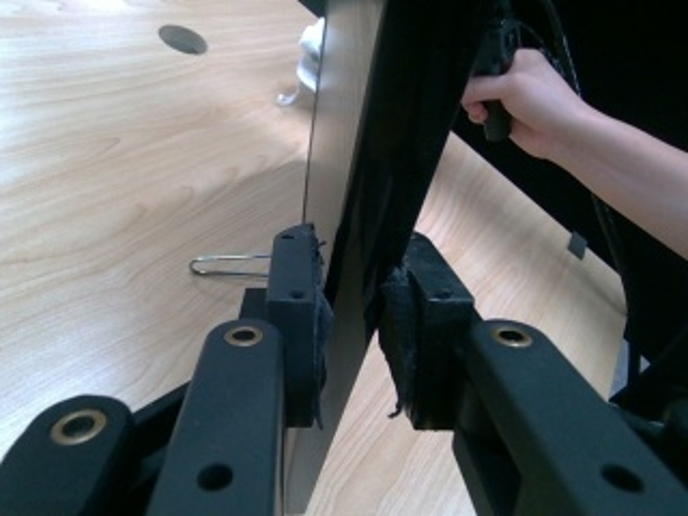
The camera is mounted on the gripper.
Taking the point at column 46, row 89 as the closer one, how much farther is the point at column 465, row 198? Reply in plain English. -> The point at column 465, row 198 sits 7.4 inches further back.
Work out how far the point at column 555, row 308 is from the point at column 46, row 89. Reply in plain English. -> Straight line: 18.9 inches.
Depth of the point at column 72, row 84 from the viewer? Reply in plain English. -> About 13.4 inches.
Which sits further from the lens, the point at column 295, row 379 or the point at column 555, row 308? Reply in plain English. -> The point at column 555, row 308.
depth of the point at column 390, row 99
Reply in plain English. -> Looks like 2.8 inches.
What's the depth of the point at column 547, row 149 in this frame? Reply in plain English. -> 17.7 inches or so.
